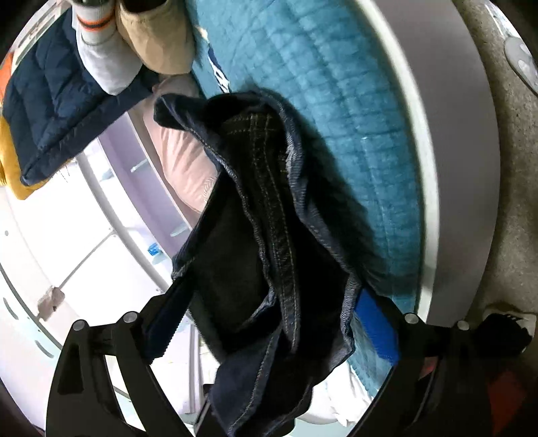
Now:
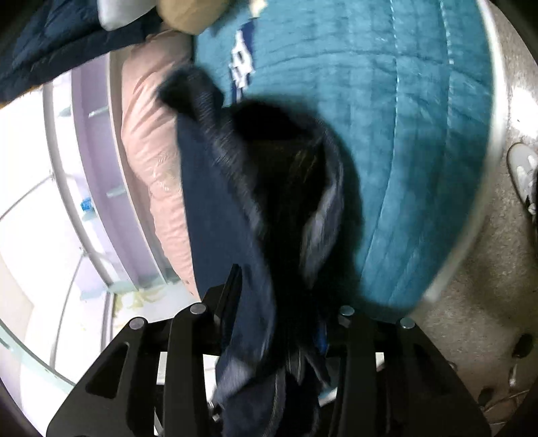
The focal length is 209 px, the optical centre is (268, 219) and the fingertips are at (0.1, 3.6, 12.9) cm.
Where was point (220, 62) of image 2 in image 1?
[214, 85]
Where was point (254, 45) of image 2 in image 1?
[218, 62]
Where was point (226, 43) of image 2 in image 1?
[209, 69]
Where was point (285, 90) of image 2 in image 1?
[241, 83]
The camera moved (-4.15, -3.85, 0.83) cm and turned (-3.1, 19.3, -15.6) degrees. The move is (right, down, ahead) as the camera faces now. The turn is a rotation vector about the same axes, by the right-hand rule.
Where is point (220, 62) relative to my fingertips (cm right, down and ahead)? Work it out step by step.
Same point in image 1: (214, 85)
Lens distortion: too large to triangulate
Depth by eye: about 21.0 cm
Right of the camera: about -6.3 cm
Down from the camera: about -20.5 cm
Offset = (right, down, depth) - fingertips = (-6.3, -20.5, 21.0) - (0.1, 3.6, 12.9) = (-6.4, -24.1, 8.1) cm
Between the fingers? no
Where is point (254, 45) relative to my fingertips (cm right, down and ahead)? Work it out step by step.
Same point in image 1: (218, 62)
Lens distortion: large, but it has little effect on this depth
With the camera's turn undone = (218, 62) rotated by (3.1, -19.3, 15.6) degrees = (187, 4)
Shift in x = 187 - 254 = -67 px
Pixels from centre = 187 - 268 = -81 px
Depth = (focal length * move right - pixels from centre * move ahead) / shift = (209 * (-4.15) - (-81) * 0.83) / (-67) = (-867.35 - (-67.23)) / (-67) = -800.12 / (-67) = 11.9 cm
Right of the camera: about -1.1 cm
Down from the camera: about -13.4 cm
Offset = (right, down, depth) - fingertips = (-1.1, -13.4, 11.9) - (0.1, 3.6, 12.9) = (-1.2, -17.0, -1.0) cm
Between the fingers? no
